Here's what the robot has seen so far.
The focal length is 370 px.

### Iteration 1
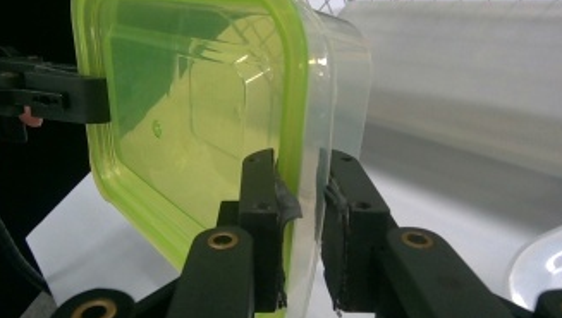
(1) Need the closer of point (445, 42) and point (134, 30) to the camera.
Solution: Looks like point (134, 30).
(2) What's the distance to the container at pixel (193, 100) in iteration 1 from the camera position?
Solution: I'd estimate 17 cm.
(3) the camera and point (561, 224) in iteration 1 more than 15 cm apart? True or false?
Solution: True

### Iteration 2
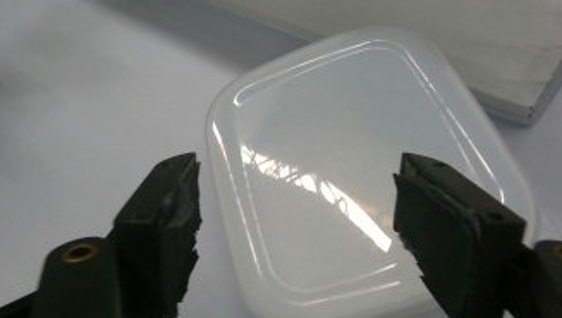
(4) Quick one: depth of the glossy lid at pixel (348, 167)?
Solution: About 16 cm.
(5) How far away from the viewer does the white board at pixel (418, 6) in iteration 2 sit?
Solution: 24 cm from the camera.
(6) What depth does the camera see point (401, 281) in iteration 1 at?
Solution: That's 6 cm.
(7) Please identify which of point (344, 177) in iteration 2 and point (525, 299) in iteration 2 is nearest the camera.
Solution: point (525, 299) in iteration 2
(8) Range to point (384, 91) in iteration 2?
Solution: It's about 17 cm away.
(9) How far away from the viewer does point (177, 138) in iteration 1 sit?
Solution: 19 cm or so.
